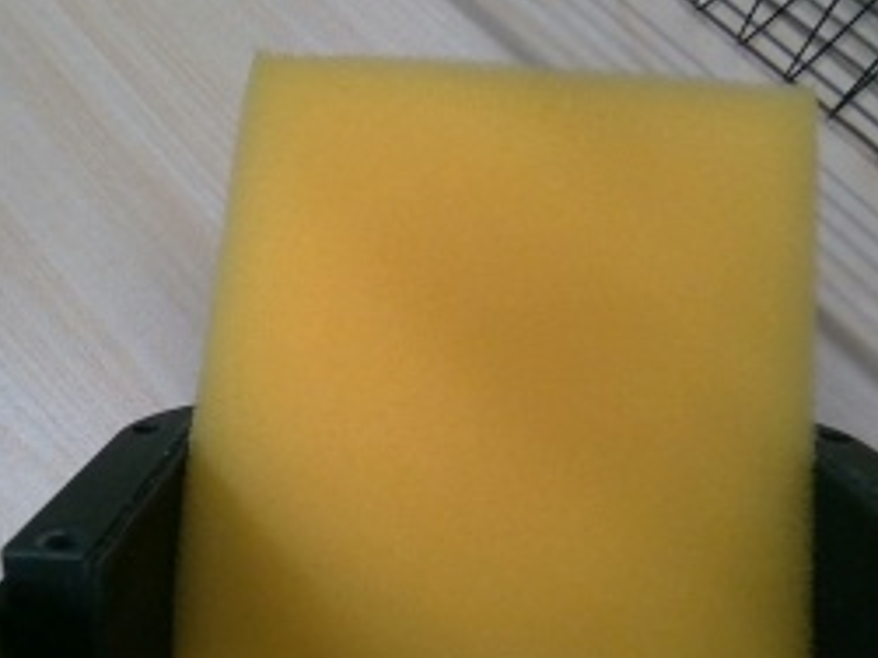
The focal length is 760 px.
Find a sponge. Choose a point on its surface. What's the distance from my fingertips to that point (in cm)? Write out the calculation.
Where the fingertips would meet: at (461, 439), depth ≈ 11.2 cm
Sponge: at (501, 449), depth ≈ 8.2 cm
Ahead = object depth − fingertip depth = 8.2 − 11.2 = -3.0 cm
Right of the fingertips ≈ 0.2 cm
Down from the fingertips ≈ -0.1 cm
Distance = √(ahead² + right² + down²) = √((-3.0)² + 0.2² + (-0.1)²) = 3.0 cm
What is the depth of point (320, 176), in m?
0.09
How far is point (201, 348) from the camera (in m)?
0.17
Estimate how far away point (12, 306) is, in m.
0.17
